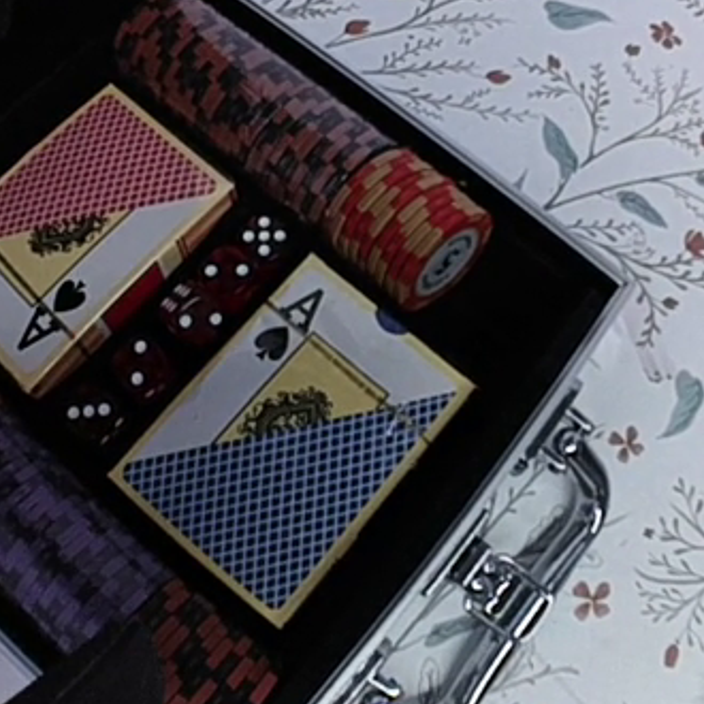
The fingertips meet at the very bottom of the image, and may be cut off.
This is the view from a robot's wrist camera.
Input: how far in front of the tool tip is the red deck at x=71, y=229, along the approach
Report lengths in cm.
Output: 12.9
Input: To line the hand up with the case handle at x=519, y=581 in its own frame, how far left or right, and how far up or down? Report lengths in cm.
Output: 1.7 to the right / 7.2 down
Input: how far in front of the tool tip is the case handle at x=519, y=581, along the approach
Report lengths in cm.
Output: 8.5
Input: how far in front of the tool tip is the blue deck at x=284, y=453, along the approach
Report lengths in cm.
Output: 9.5
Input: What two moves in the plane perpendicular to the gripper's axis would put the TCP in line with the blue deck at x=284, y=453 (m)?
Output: 0.049 to the left / 0.034 down
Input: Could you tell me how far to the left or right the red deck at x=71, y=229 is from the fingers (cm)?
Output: 12.0 to the left
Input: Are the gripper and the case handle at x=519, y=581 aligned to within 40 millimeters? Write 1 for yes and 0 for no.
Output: 0
